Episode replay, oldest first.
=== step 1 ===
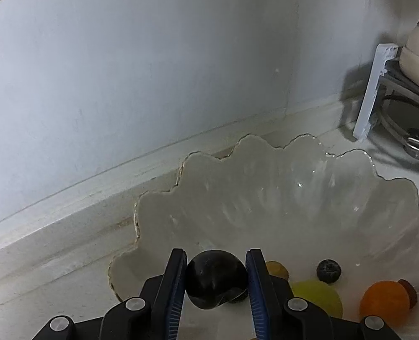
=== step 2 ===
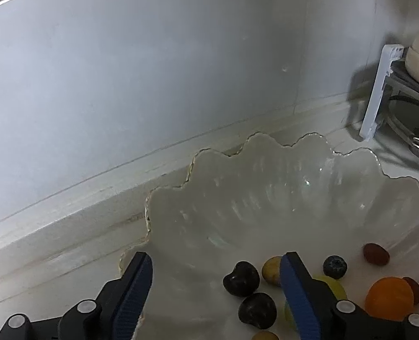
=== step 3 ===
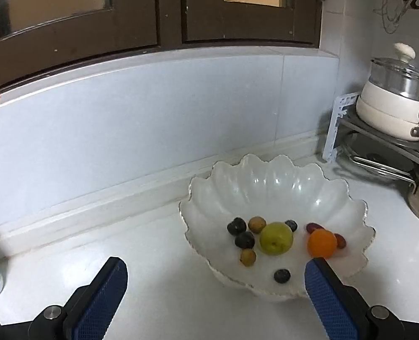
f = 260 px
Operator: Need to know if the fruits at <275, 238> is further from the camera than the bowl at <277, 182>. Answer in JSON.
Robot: {"answer": false}
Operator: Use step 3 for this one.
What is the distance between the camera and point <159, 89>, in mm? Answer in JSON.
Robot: {"answer_mm": 372}
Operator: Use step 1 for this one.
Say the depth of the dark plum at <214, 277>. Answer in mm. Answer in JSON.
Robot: {"answer_mm": 103}
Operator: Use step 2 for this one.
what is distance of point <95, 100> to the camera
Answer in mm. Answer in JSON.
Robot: {"answer_mm": 197}
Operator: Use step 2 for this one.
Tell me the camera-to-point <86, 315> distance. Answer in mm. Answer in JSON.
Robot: {"answer_mm": 65}
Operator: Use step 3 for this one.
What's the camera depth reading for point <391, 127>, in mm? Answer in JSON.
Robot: {"answer_mm": 409}
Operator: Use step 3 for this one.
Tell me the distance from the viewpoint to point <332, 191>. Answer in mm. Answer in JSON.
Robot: {"answer_mm": 409}
